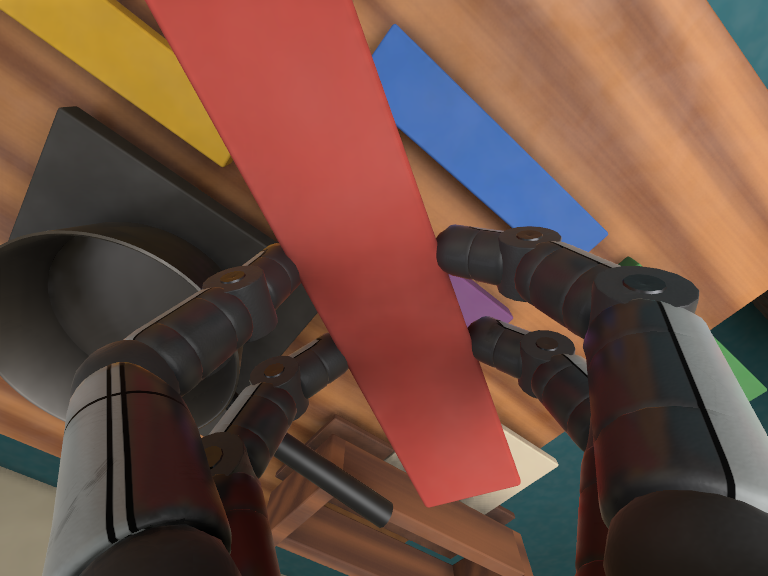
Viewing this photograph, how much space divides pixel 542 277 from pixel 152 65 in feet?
0.92

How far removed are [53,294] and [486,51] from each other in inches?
14.73

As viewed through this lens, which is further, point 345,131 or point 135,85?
point 135,85

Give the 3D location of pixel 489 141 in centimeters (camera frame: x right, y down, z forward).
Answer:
(7.4, -10.2, 27.1)

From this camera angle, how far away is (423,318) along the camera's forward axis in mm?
129

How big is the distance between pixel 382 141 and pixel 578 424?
90 mm

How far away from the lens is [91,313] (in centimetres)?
31.8

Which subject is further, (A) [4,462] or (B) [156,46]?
(A) [4,462]

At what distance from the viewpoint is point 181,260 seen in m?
0.26

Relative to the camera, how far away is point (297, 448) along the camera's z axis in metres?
0.31

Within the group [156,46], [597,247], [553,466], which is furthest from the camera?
[553,466]

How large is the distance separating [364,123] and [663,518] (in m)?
0.10

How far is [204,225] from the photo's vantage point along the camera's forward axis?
0.29 meters

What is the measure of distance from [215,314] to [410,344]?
0.218ft

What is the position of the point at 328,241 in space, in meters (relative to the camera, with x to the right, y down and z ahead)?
(-0.017, -0.014, 0.117)

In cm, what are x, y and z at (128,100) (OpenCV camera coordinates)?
(-17.0, -12.5, 25.7)

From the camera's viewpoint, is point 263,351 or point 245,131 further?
point 263,351

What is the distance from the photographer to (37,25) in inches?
9.33

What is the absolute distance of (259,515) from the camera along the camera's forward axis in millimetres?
87

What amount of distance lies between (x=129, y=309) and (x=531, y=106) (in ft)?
1.14

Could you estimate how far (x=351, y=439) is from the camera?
41.8cm

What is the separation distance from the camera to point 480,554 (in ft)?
1.32

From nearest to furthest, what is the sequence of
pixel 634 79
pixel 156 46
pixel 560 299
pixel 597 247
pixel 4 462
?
pixel 560 299, pixel 156 46, pixel 634 79, pixel 597 247, pixel 4 462
